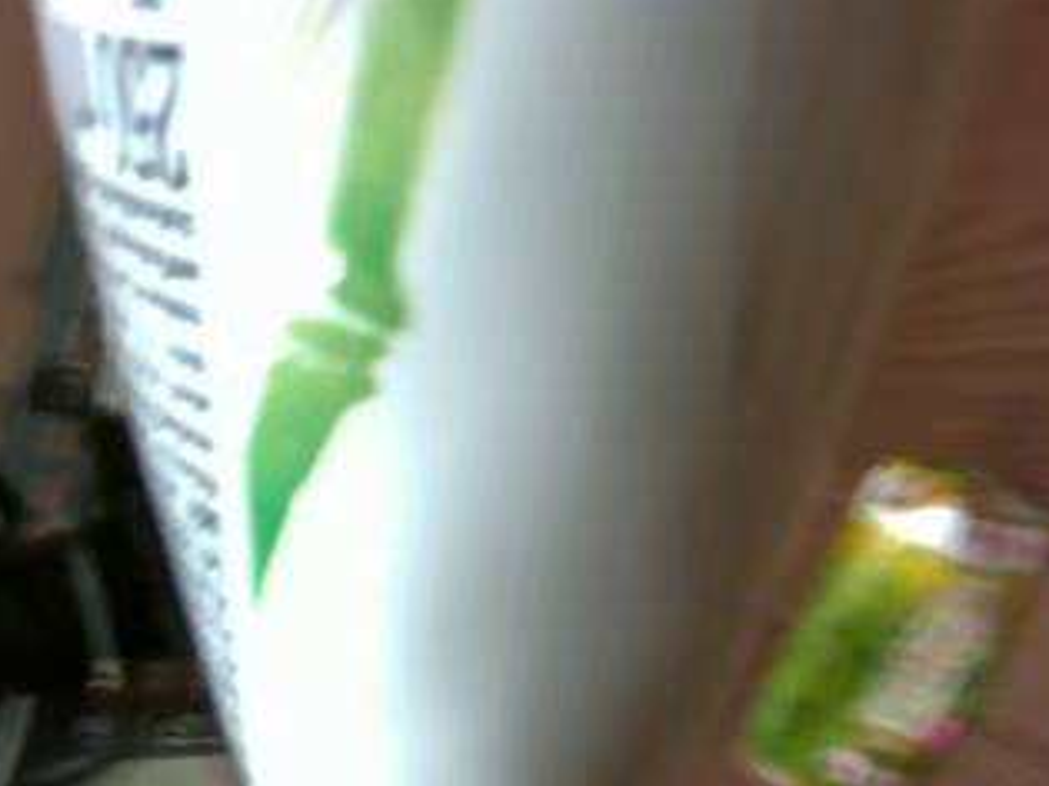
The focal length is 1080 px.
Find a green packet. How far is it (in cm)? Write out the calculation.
Location: (900, 634)
Endpoints: (809, 598), (986, 683)
Size in the image = sqrt((986 - 809)^2 + (683 - 598)^2) = 196 px
Physical size ≈ 7.2 cm
Distance from the camera = focal length * physical size / size in the image = 1080 * 7.2 / 196 = 39.7 cm
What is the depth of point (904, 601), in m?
0.39
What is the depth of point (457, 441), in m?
0.06
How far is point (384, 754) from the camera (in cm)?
6.7
